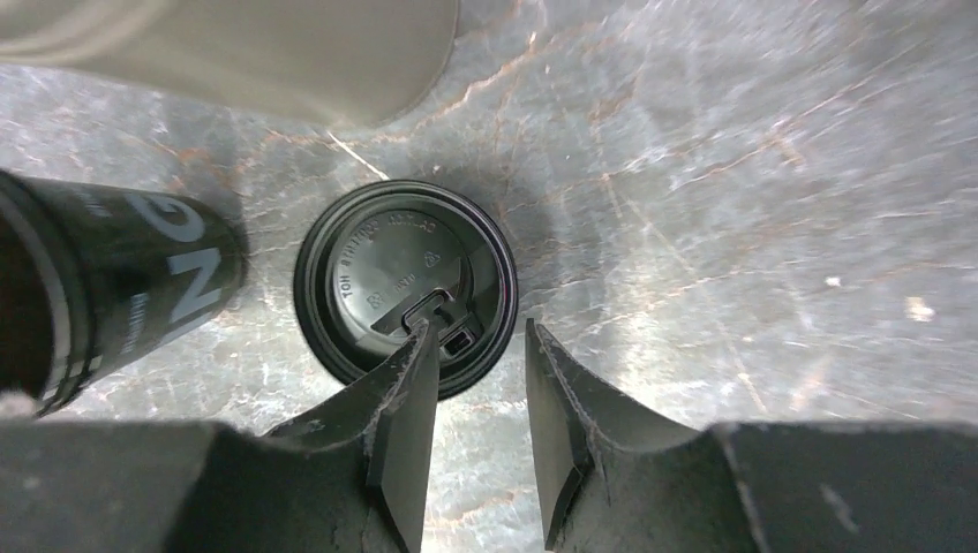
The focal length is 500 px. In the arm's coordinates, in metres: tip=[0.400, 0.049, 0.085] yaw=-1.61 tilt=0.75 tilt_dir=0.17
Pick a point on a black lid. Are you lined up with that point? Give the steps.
Black lid: at (405, 258)
Spot straight below the gripper: (508, 298)
Gap right in the picture ≈ -0.042 m
Gap up in the picture ≈ 0.015 m
Picture right, in the arm's axes = (cos(yaw), sin(yaw)) = (cos(-1.61), sin(-1.61)) = (-0.039, -0.999)
Picture up, in the arm's axes = (-sin(yaw), cos(yaw)) = (0.999, -0.039)
Move = gap right × picture right + gap up × picture up = -0.042 × (-0.039, -0.999) + 0.015 × (0.999, -0.039) = (0.017, 0.041) m
Goal = tip + move = (0.400, 0.049) + (0.017, 0.041) = (0.417, 0.090) m
Length of the move = √(0.017² + 0.041²) = 0.044 m
Lined up (within 0.02 m)? 0.044 ≥ 0.02, so no
